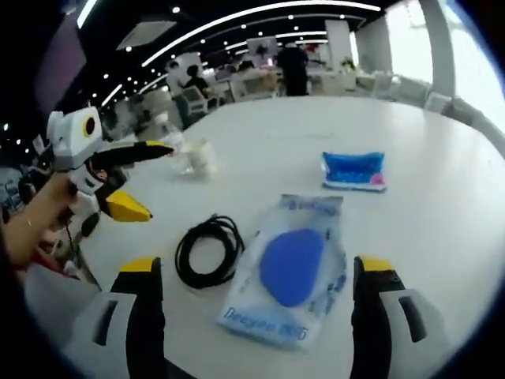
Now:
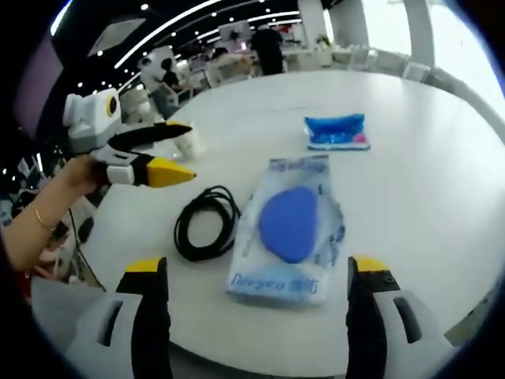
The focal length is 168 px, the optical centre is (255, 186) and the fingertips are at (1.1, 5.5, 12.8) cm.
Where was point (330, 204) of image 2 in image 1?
[335, 252]
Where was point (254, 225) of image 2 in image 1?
[255, 263]
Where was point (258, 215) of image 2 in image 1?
[261, 253]
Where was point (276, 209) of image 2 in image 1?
[280, 250]
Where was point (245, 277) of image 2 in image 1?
[238, 312]
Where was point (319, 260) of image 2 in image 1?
[314, 307]
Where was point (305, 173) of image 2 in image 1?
[316, 214]
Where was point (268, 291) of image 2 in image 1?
[258, 331]
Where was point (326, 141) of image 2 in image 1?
[342, 180]
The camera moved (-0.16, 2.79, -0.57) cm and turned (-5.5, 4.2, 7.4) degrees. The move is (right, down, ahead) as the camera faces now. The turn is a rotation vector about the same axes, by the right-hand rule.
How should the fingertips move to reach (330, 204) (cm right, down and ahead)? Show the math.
Same point in image 1: (335, 252)
Lens distortion: too large to triangulate
Depth by eye ≈ 19.9 cm
Right of the camera ≈ 9.5 cm
Down from the camera ≈ 2.4 cm
Offset = (right, down, depth) - fingertips = (9.5, 2.4, 19.9) - (1.1, 5.5, 12.8) = (8.4, -3.1, 7.1) cm
Between the fingers? no
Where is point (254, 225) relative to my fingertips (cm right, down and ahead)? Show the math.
Same point in image 1: (255, 263)
Lens distortion: too large to triangulate
Depth by eye ≈ 20.9 cm
Right of the camera ≈ -0.2 cm
Down from the camera ≈ 5.0 cm
Offset = (right, down, depth) - fingertips = (-0.2, 5.0, 20.9) - (1.1, 5.5, 12.8) = (-1.3, -0.5, 8.1) cm
Between the fingers? no
